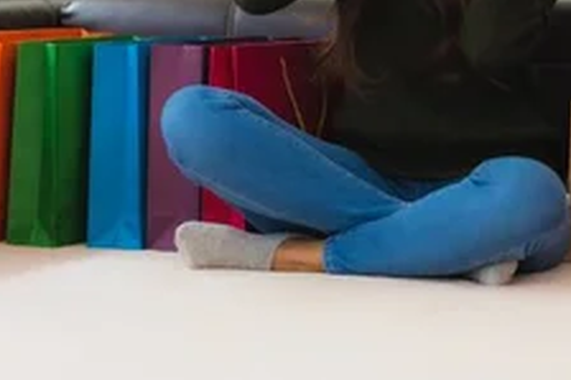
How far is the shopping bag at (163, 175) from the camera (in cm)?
274.8
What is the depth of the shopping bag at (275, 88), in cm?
277.7
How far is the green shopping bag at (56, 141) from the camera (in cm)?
279.7
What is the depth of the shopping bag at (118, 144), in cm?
278.3
